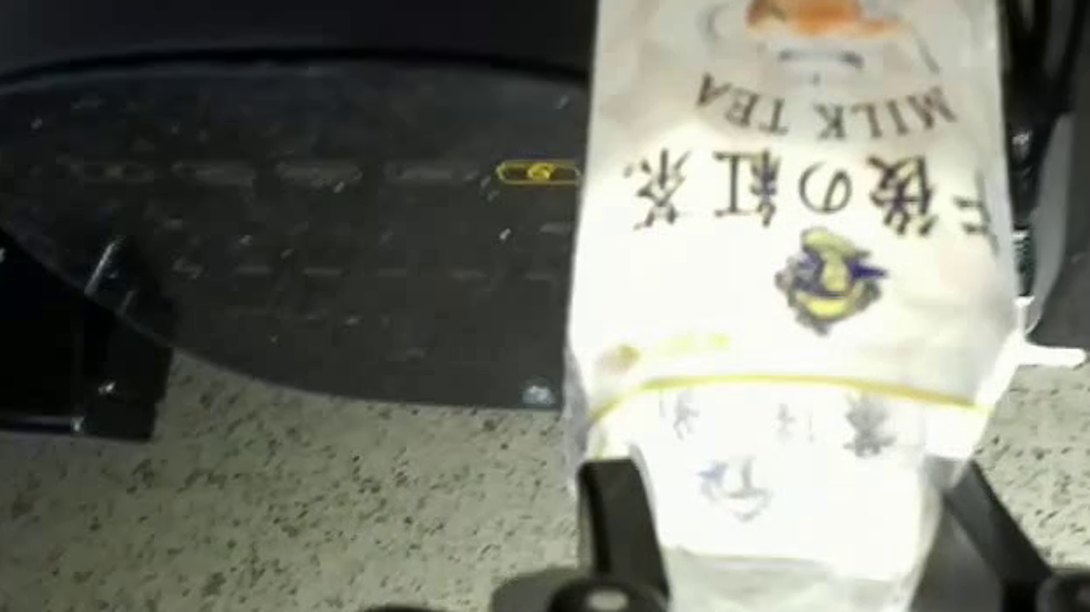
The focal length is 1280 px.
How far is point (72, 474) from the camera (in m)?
0.613
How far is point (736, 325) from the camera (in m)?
0.161
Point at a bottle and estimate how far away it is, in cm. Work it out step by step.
Position in the image: (792, 283)
Edge pixels: (572, 298), (1015, 307)
Size in the image = √((1015 − 572)² + (307 − 298)²) = 443 px
Actual size ≈ 5.8 cm
Depth = focal length × actual size / size in the image = 1280 × 5.8 / 443 = 16.8 cm
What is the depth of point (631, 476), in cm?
15.9
